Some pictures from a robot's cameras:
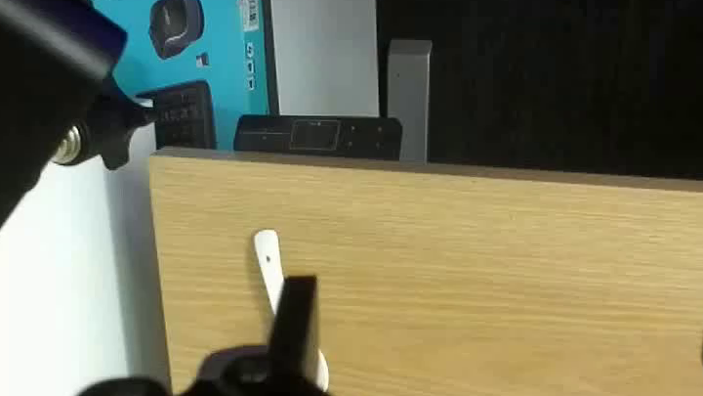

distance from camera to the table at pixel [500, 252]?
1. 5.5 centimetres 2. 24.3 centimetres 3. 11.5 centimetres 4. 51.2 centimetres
4
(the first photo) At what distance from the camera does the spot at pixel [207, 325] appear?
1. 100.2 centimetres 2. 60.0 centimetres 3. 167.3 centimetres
2
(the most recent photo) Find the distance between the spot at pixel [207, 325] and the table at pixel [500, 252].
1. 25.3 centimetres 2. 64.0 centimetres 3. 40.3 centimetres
1
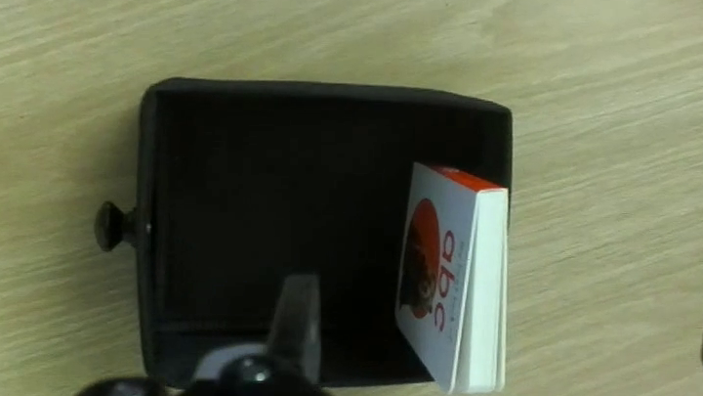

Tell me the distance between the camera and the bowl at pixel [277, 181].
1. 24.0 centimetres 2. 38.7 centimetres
2
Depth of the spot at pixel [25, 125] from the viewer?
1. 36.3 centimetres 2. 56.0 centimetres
1
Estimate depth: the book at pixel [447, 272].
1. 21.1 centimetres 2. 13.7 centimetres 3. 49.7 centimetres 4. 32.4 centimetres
4
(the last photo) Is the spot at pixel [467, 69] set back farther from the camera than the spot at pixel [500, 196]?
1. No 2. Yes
2
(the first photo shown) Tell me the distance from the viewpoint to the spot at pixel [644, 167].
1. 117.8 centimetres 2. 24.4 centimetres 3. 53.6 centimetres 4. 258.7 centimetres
1
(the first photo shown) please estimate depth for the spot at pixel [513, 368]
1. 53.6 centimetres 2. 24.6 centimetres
1
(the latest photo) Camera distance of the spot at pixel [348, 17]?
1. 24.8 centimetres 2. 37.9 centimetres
2
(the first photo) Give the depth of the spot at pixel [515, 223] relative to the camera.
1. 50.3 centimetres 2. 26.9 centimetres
1
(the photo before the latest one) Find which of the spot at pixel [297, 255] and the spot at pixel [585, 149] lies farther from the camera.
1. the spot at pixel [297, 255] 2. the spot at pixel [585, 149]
2
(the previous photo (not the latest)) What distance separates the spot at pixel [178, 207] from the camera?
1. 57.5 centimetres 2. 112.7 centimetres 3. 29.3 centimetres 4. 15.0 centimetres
1
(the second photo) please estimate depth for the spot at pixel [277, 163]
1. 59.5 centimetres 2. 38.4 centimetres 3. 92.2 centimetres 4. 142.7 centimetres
2
